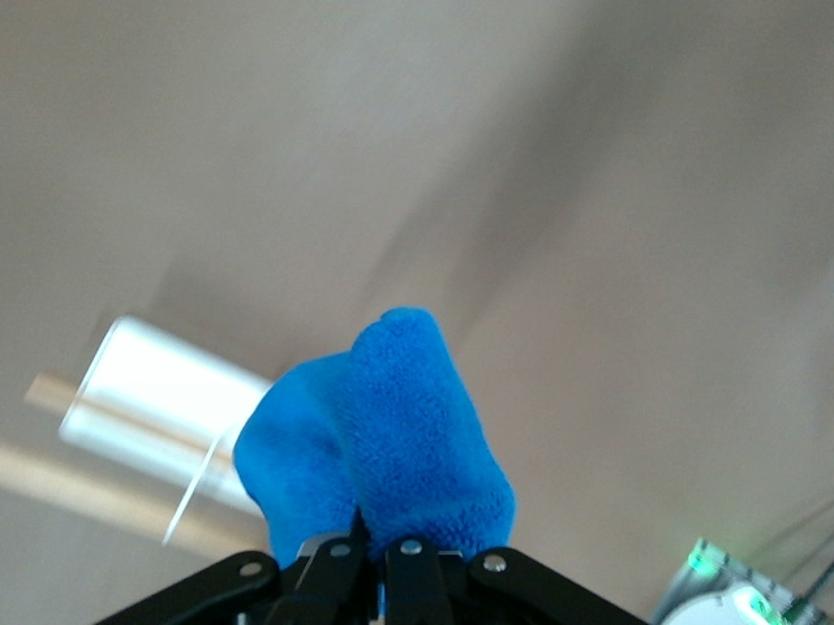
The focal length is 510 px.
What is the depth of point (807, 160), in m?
0.519
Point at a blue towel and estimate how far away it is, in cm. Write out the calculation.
Location: (372, 426)
Endpoints: (262, 511), (476, 414)
Size in the image = √((476 - 262)² + (511 - 414)²) = 235 px
Physical size ≈ 7.3 cm
Depth = focal length × physical size / size in the image = 510 × 7.3 / 235 = 15.8 cm
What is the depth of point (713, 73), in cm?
48.7
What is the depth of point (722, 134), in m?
0.499
